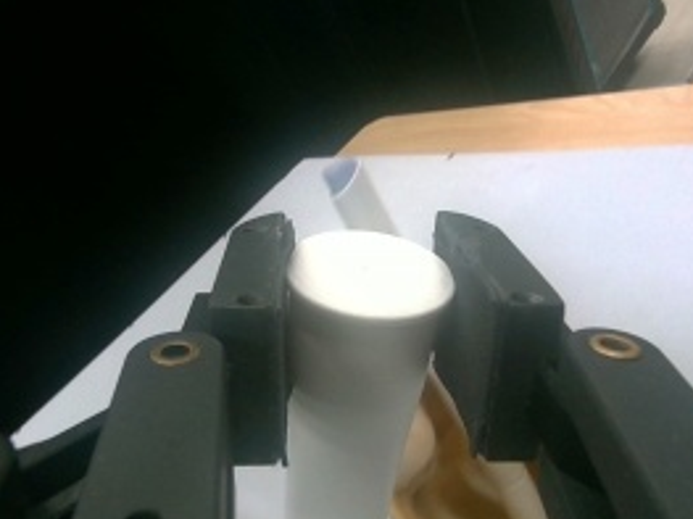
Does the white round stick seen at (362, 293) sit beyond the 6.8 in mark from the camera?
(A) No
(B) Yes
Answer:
A
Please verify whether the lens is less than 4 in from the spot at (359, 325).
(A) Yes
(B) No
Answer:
A
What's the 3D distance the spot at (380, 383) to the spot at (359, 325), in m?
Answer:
0.010 m
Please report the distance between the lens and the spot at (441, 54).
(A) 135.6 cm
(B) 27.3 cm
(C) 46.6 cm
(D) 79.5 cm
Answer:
A
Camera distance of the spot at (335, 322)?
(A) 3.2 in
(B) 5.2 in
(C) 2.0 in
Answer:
A
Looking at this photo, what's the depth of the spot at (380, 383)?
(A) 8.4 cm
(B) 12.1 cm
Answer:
A
